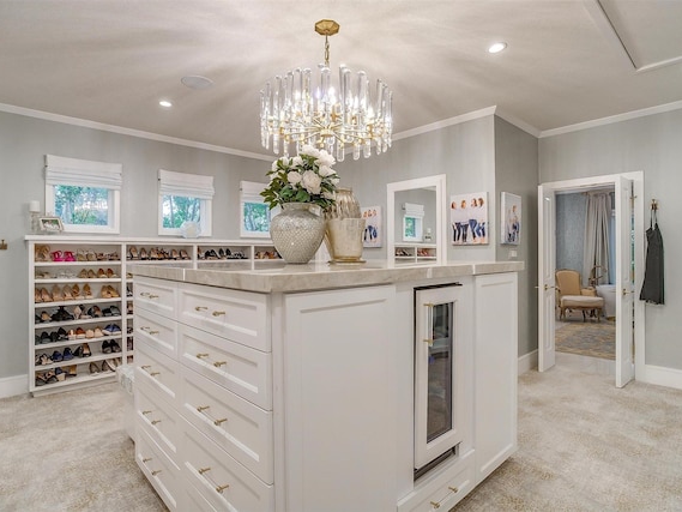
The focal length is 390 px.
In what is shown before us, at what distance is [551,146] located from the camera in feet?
14.9

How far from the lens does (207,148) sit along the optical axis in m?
5.15

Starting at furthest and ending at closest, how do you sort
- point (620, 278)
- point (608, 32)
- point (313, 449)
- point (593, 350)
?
point (593, 350) → point (620, 278) → point (608, 32) → point (313, 449)

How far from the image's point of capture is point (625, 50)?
272 cm

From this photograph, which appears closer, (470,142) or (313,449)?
(313,449)

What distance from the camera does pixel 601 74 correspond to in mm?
3118

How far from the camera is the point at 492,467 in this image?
2.08m

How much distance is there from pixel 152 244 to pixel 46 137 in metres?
1.43

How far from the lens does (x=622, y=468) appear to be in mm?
2287

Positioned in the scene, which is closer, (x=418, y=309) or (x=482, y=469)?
(x=418, y=309)

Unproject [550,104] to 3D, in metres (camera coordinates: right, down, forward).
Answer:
(2.05, -1.48, 3.76)

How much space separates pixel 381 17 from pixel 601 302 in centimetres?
660

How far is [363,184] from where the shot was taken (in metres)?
5.27

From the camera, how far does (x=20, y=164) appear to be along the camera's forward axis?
3878 mm

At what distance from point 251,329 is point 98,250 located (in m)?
3.96

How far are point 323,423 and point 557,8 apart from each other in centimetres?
259

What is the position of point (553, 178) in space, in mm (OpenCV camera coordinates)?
(2511, -921, 4551)

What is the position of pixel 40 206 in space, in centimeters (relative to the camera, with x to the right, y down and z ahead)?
(-299, -49, 395)

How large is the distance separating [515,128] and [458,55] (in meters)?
1.77

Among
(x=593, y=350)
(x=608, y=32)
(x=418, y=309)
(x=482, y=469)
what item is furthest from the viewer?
(x=593, y=350)

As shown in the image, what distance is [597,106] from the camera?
378 centimetres

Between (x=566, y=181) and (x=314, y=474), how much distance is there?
4.23 metres

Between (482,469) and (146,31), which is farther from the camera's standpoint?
(146,31)
